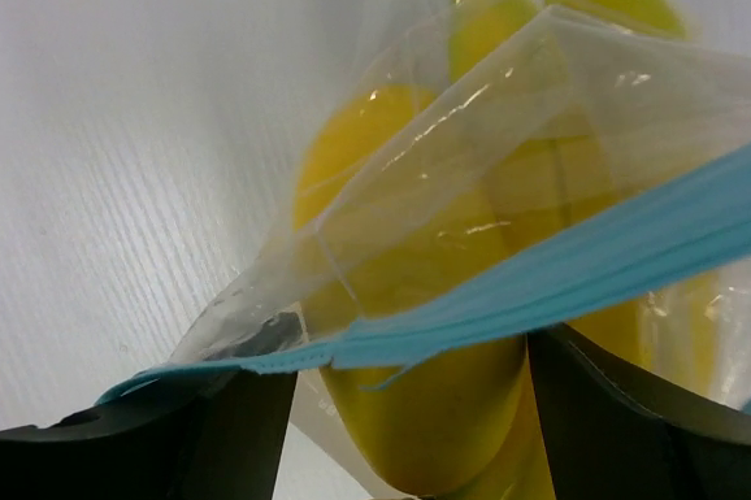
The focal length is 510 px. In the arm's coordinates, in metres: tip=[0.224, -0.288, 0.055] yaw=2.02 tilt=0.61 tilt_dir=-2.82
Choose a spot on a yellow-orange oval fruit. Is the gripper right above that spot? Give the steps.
Yellow-orange oval fruit: at (428, 391)
Spot straight below the gripper: (411, 325)
Offset right in the picture ≈ 0.002 m
Offset up in the picture ≈ -0.009 m
Picture right, in the arm's axes = (cos(yaw), sin(yaw)) = (cos(2.02), sin(2.02)) = (-0.434, 0.901)
Picture up, in the arm's axes = (-sin(yaw), cos(yaw)) = (-0.901, -0.434)
Move = offset right × picture right + offset up × picture up = 0.002 × (-0.434, 0.901) + (-0.009) × (-0.901, -0.434) = (0.007, 0.006) m
Target = tip + move = (0.224, -0.288) + (0.007, 0.006) = (0.231, -0.282) m
Length of the move = √(0.007² + 0.006²) = 0.009 m
Lined up (within 0.02 m)? 0.009 < 0.02, so yes
